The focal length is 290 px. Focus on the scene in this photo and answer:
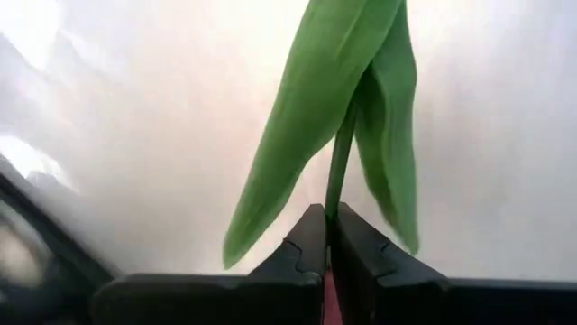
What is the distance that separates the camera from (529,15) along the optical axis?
0.13 metres

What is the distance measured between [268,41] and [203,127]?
0.224ft

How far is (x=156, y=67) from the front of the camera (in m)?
0.20

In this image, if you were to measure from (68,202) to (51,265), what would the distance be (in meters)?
0.06

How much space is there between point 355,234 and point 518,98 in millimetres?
116

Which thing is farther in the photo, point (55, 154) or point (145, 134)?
point (55, 154)

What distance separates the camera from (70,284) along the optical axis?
0.735ft

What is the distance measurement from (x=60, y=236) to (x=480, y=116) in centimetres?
30.6

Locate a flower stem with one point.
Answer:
[340, 162]

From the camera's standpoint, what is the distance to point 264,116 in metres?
0.18

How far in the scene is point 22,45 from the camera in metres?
0.23

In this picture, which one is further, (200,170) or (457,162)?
(200,170)

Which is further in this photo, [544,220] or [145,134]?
[145,134]

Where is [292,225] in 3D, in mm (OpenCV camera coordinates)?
(1, 36, 181)

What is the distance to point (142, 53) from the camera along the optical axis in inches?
7.78

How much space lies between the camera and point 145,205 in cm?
21.8

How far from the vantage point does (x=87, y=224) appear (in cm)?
24.3

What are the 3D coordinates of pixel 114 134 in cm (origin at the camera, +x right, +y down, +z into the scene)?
(-13.2, -2.4, 21.7)
